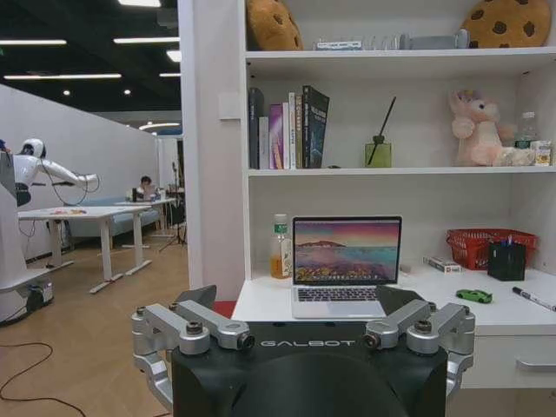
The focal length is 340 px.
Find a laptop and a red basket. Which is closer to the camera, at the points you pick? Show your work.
Laptop: at (344, 255), depth ≈ 95.9 cm
Red basket: at (467, 242), depth ≈ 113.5 cm
Comparison: 95.9 < 113.5
Closer to the camera: laptop
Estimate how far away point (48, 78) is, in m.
5.313
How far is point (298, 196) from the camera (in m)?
1.286
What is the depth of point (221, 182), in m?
1.290
